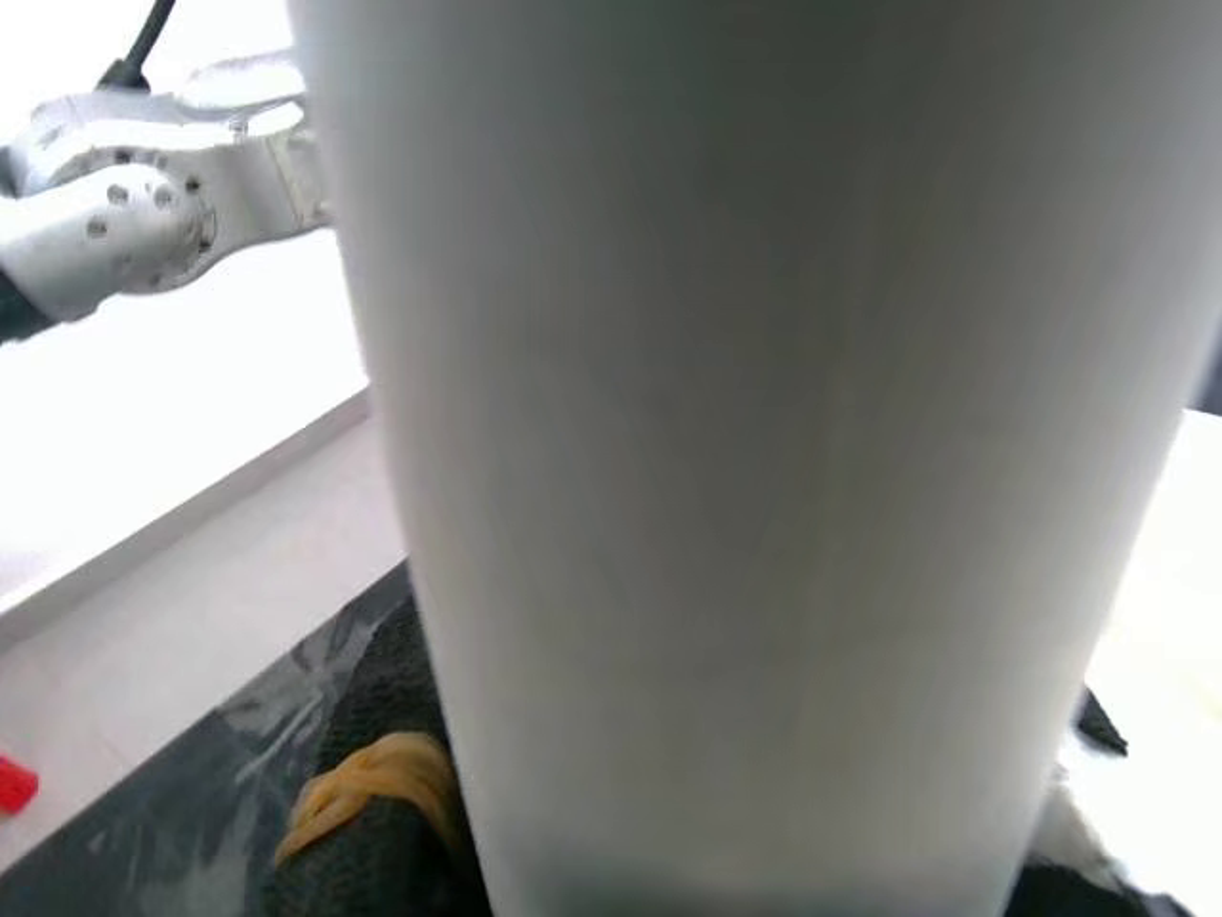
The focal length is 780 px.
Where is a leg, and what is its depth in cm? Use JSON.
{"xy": [764, 438], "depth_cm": 5.1}
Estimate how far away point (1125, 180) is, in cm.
4.7
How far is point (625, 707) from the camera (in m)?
0.06
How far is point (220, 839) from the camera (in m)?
0.23
